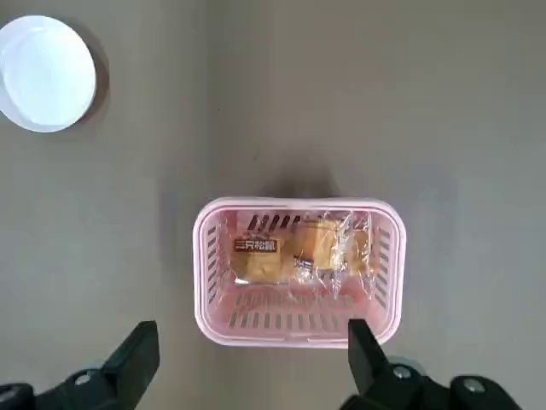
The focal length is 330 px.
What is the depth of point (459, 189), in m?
0.559
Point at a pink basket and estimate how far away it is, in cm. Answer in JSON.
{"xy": [299, 321], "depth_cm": 49.8}
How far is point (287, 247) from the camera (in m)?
0.499
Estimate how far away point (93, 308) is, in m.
0.610
